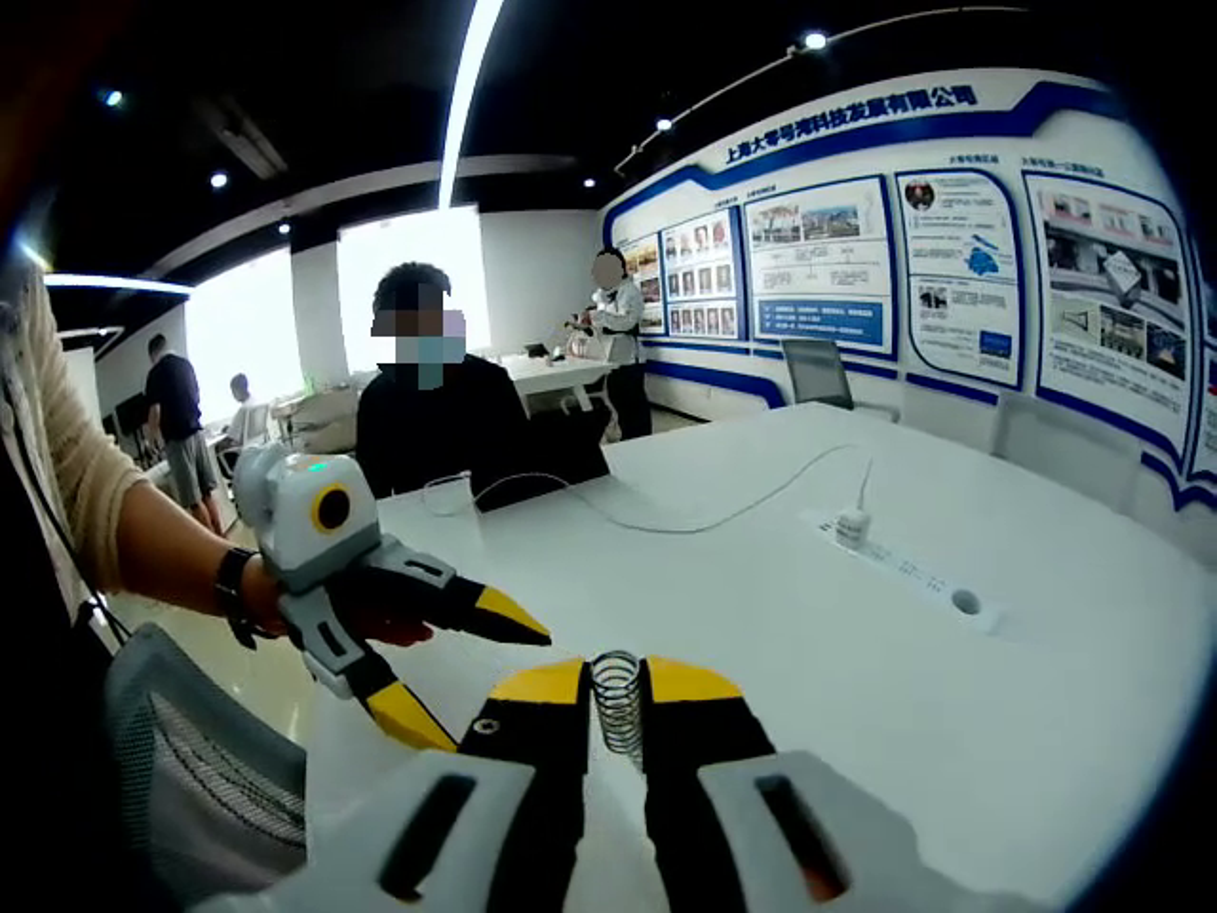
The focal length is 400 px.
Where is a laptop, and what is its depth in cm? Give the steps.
Position in the image: (560, 446)
Edges: (469, 477), (600, 436)
Span in the image = √((600 - 469)² + (477 - 436)²) = 137 px
True span ≈ 21.6 cm
Distance = focal length × true span / span in the image = 400 × 21.6 / 137 = 63.1 cm
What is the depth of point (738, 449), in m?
0.741
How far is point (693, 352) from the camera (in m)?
3.506
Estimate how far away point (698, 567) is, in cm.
41.1
